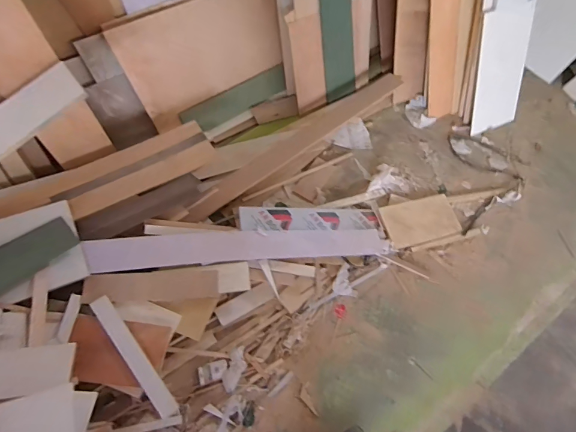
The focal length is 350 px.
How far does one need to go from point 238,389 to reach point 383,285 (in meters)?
0.709

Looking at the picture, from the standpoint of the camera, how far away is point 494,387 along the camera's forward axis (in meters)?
1.308

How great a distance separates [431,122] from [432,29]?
0.450 metres

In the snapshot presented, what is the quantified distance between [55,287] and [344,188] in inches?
47.70

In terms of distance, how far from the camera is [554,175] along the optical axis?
5.624 ft

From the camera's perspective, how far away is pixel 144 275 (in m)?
1.282

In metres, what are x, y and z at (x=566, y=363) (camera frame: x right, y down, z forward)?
(1.105, 0.587, 1.317)

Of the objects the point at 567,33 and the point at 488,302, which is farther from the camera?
the point at 567,33

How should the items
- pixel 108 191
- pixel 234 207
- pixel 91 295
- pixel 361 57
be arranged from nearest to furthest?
pixel 91 295
pixel 108 191
pixel 234 207
pixel 361 57

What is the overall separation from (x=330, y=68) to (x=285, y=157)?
0.550 m

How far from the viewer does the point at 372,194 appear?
1654mm

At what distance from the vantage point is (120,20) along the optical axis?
56.64 inches

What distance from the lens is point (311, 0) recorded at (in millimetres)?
1516

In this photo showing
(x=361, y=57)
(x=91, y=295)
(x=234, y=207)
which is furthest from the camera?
(x=361, y=57)

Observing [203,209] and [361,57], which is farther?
[361,57]

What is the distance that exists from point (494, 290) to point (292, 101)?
132.2 centimetres

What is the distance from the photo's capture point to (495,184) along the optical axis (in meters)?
1.724

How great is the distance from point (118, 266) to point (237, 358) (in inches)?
21.16

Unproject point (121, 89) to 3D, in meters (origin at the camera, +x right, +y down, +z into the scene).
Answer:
(-0.751, -0.576, 1.635)

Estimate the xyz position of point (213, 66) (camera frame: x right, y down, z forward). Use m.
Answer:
(-0.353, -0.719, 1.709)

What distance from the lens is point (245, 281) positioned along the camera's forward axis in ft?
4.354

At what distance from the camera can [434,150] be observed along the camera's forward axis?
1.774m
